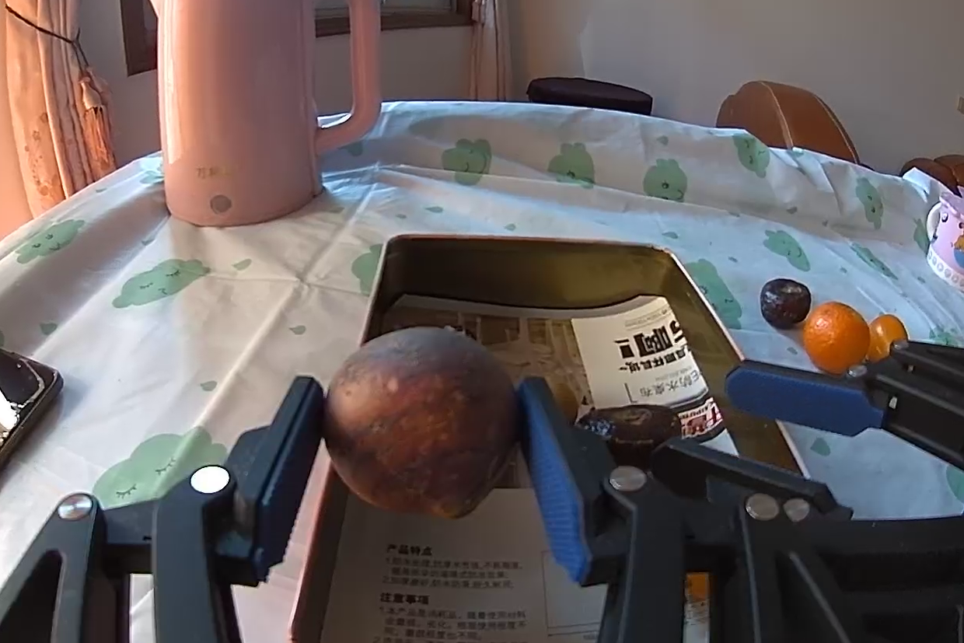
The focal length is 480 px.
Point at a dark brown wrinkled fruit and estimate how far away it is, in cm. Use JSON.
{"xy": [420, 414], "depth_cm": 9.7}
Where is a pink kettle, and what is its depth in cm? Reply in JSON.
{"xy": [243, 137], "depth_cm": 33.3}
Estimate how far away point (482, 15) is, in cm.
212.5
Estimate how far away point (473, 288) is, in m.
0.250
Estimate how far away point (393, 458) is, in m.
0.097
